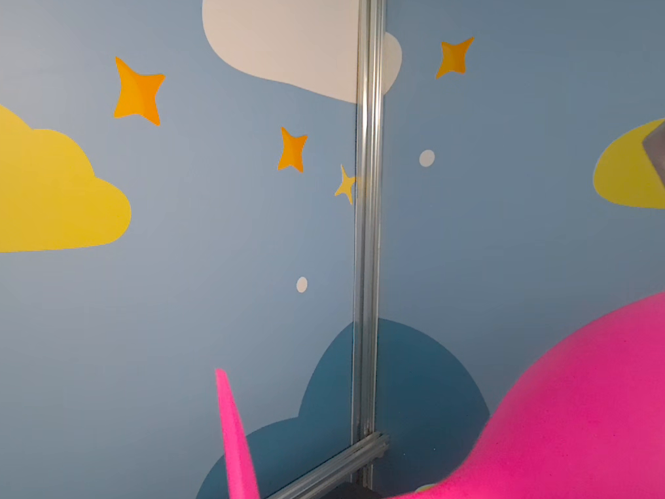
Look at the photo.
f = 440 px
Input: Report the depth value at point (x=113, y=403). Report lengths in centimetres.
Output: About 47.2 centimetres.
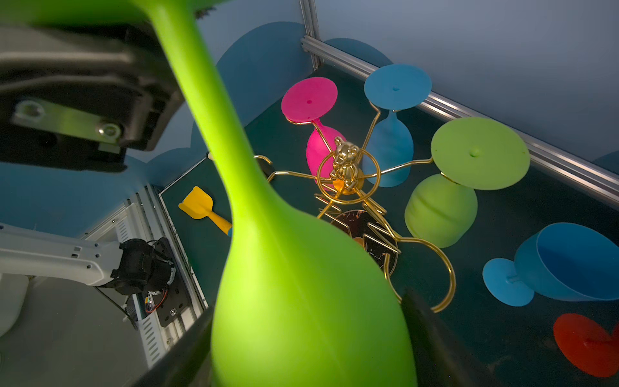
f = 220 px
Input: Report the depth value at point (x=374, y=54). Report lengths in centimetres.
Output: About 64.7 centimetres.
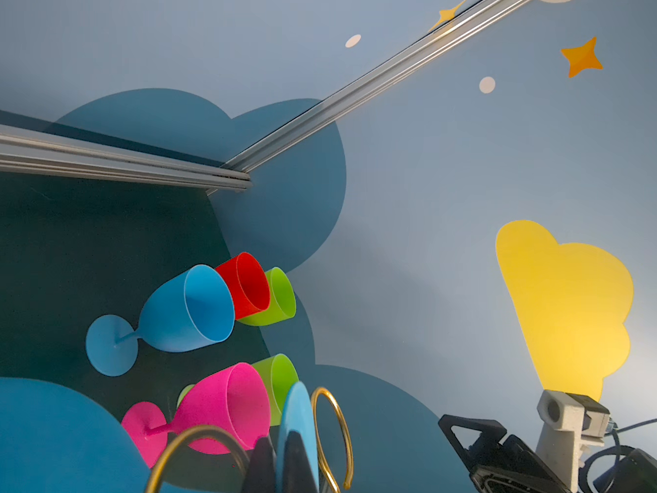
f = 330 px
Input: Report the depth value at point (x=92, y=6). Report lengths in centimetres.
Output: About 24.7 centimetres.
